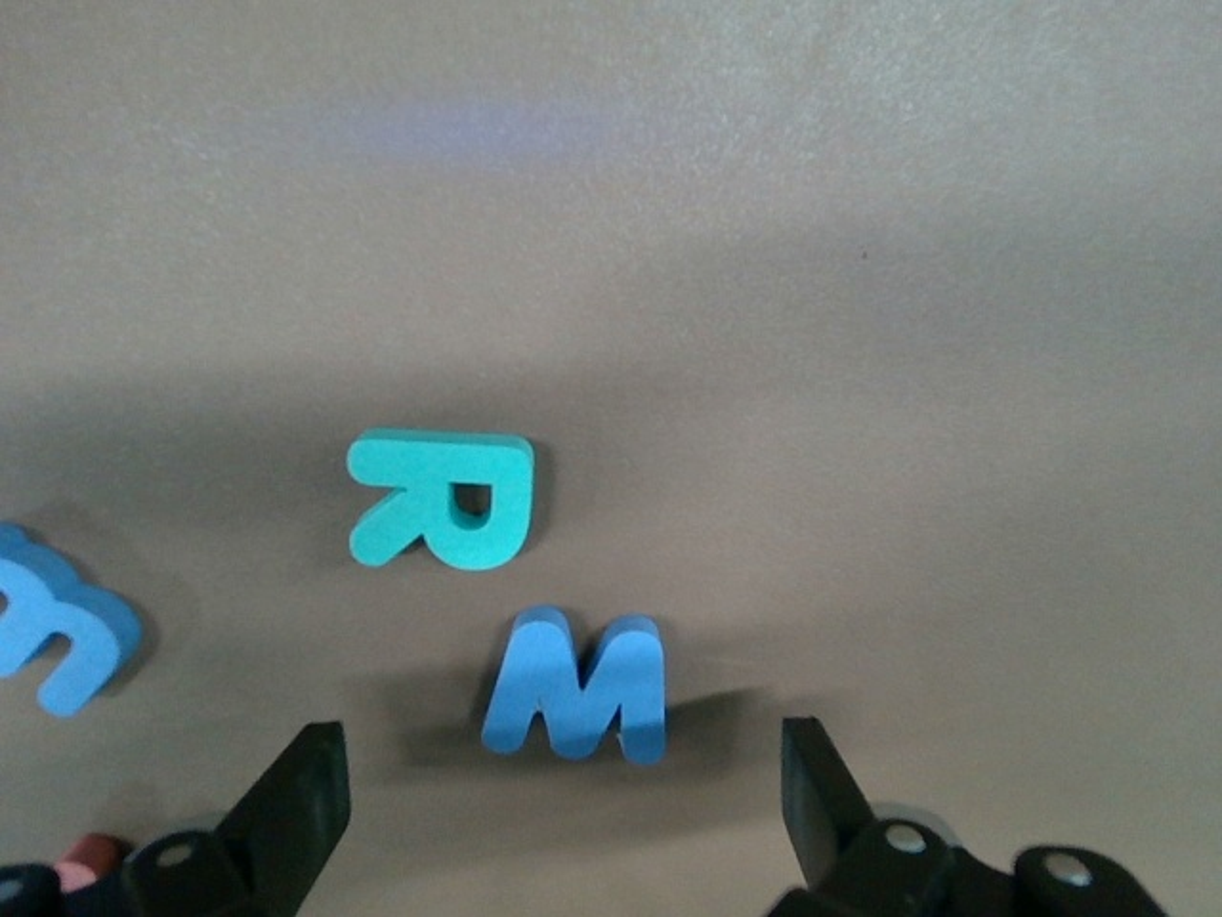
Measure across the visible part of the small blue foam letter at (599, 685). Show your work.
True size ≈ 3.3 cm
Edge pixels: (499, 677), (663, 691)
Size in the image = √((663 − 499)² + (691 − 677)²) = 165 px
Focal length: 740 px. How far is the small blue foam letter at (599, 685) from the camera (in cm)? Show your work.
Distance = focal length × true size / size in the image = 740 × 3.3 / 165 = 14.8 cm
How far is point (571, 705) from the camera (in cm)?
15.1
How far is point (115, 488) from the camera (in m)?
0.142
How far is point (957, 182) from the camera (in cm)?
13.4
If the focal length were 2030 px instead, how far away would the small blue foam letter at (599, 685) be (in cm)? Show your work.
Distance = focal length × true size / size in the image = 2030 × 3.3 / 165 = 40.6 cm
